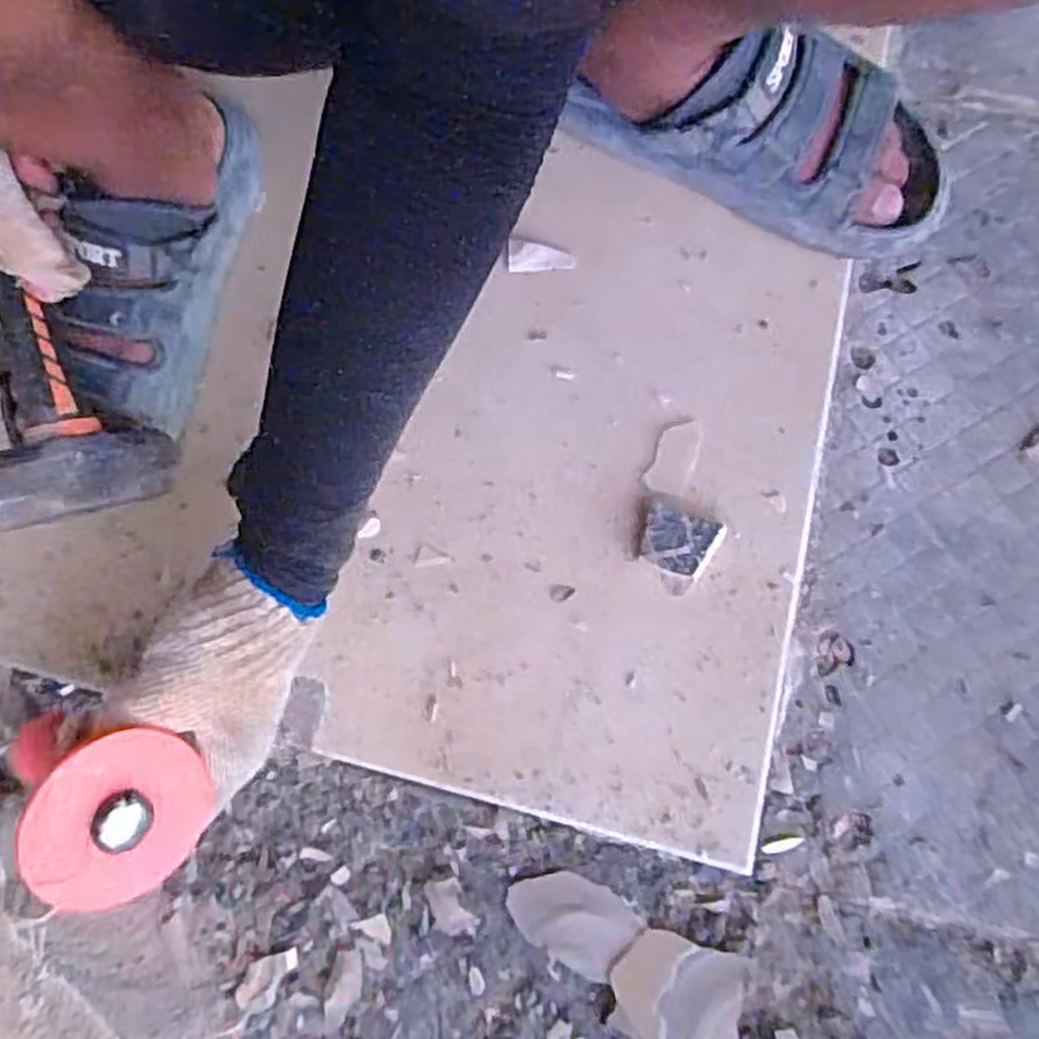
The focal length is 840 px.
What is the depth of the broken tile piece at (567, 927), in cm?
44.1
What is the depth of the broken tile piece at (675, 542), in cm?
47.8
